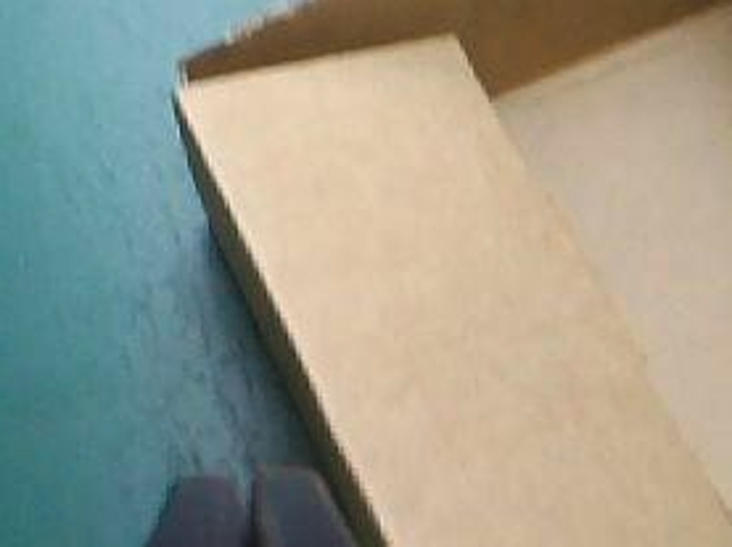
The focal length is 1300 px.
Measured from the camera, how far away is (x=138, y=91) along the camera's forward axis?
1.530 feet

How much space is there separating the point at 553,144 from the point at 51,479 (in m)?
0.207

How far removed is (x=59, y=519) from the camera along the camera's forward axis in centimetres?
41.7

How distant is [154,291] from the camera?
442 millimetres

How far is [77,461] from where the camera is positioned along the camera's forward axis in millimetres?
423

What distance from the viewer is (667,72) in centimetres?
47.6

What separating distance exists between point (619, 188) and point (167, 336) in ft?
0.537

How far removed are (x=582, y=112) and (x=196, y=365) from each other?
0.535 ft

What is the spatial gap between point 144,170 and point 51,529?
0.128 meters

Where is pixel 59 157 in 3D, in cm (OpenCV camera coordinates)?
(-10.9, -4.2, 45.7)

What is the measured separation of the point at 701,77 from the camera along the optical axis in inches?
18.74

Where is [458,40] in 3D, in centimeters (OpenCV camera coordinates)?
(2.8, -7.1, 39.9)

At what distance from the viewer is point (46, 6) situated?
476 millimetres

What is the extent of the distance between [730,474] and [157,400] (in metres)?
0.184

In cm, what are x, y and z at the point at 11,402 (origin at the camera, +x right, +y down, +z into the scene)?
(-11.8, 4.3, 42.8)

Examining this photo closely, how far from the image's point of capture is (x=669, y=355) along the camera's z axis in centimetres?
44.3

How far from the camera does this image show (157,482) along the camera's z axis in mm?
422
